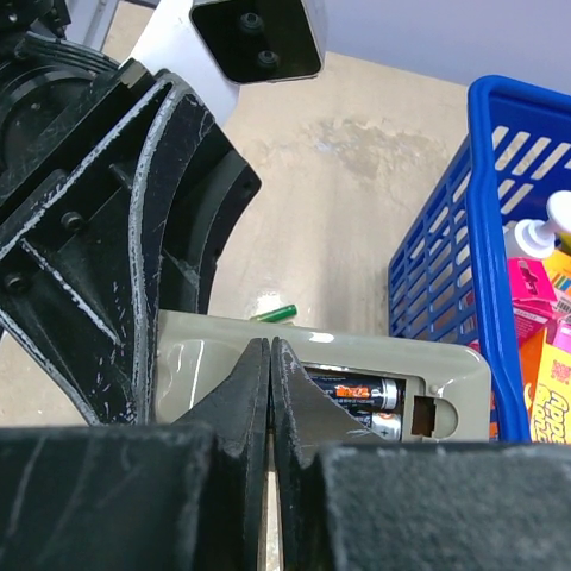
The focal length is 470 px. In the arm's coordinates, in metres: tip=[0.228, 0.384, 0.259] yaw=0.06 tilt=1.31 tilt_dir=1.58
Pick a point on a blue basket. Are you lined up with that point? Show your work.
Blue basket: pixel (534, 139)
Where the gripper would land, going straight down: (206, 443)
Offset right in the picture: about 0.197 m
Offset up in the picture: about 0.185 m
Picture right, in the arm's axes = (cos(yaw), sin(yaw)) = (cos(0.06), sin(0.06)) = (0.998, 0.060)
Picture up, in the arm's axes = (-sin(yaw), cos(yaw)) = (-0.060, 0.998)
Move = offset right * picture right + offset up * picture up = 0.197 * (0.998, 0.060) + 0.185 * (-0.060, 0.998) = (0.186, 0.196) m
Target = tip + move = (0.228, 0.384) + (0.186, 0.196) = (0.414, 0.580) m
Distance to move = sqrt(0.186^2 + 0.196^2) = 0.270 m
Lined up (within 0.02 m)? 0.270 >= 0.02, so no
